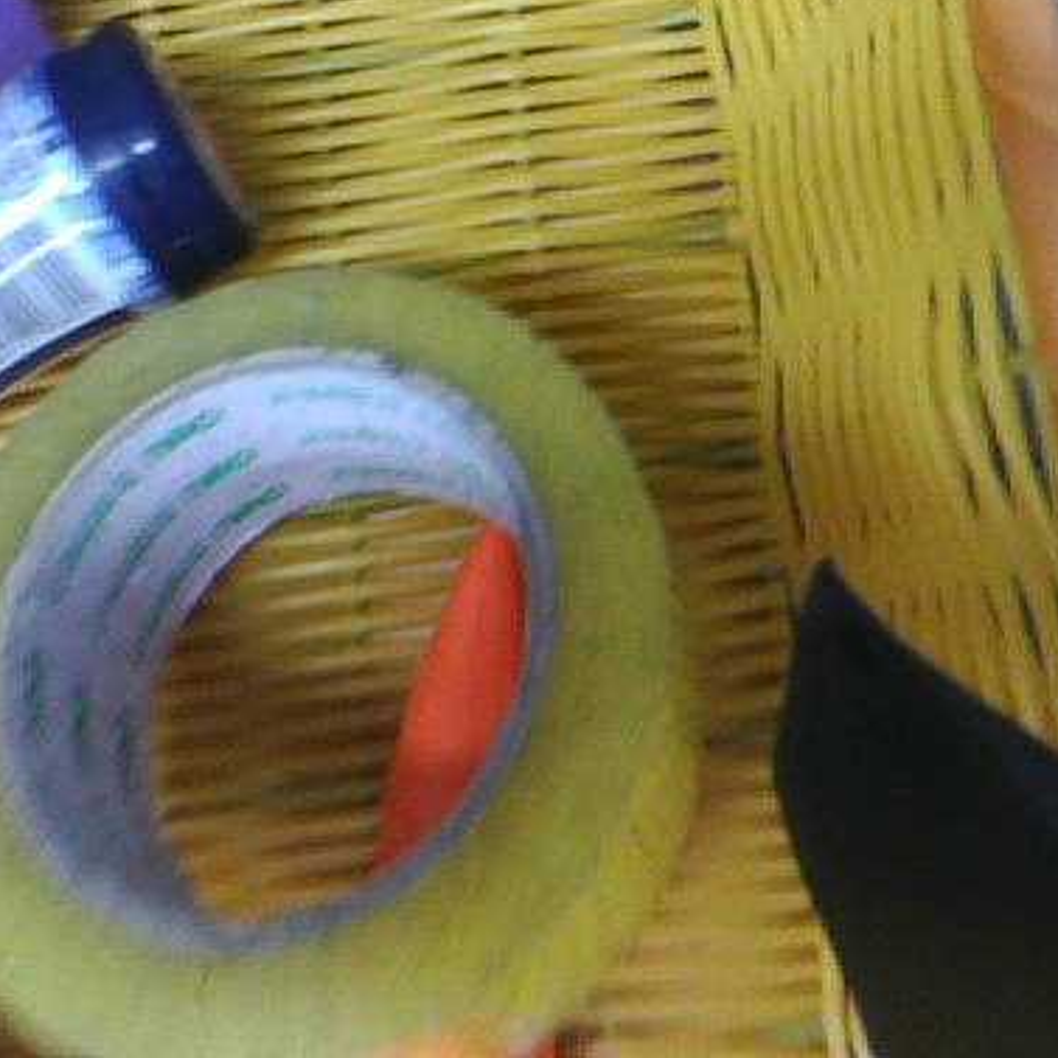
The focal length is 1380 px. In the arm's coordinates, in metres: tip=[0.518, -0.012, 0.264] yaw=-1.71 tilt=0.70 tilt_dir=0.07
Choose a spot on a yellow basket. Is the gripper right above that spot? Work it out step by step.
Yellow basket: at (579, 18)
Where the gripper would land: (461, 756)
Error right in the image ~ 0.023 m
Error up in the image ~ 0.139 m
Image right, in the arm's axes = (cos(yaw), sin(yaw)) = (cos(-1.71), sin(-1.71)) = (-0.139, -0.990)
Image up, in the arm's axes = (-sin(yaw), cos(yaw)) = (0.990, -0.139)
Move = error right * image right + error up * image up = 0.023 * (-0.139, -0.990) + 0.139 * (0.990, -0.139) = (0.134, -0.042) m
Target = tip + move = (0.518, -0.012) + (0.134, -0.042) = (0.652, -0.054) m
Distance to move = sqrt(0.134**2 + (-0.042)**2) = 0.140 m
Lined up (within 0.02 m)? 0.140 >= 0.02, so no
